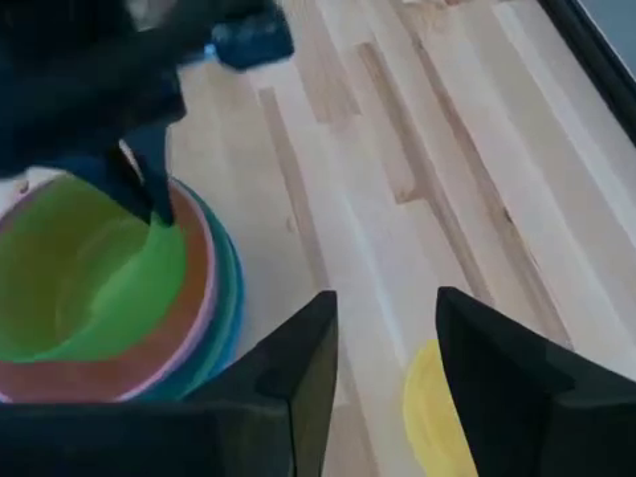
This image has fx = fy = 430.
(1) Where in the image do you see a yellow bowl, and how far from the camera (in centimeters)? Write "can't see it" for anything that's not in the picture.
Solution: (429, 399), 30.7 cm
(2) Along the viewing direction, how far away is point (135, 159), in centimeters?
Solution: Relative to the camera, point (135, 159) sits at a depth of 21.5 cm.
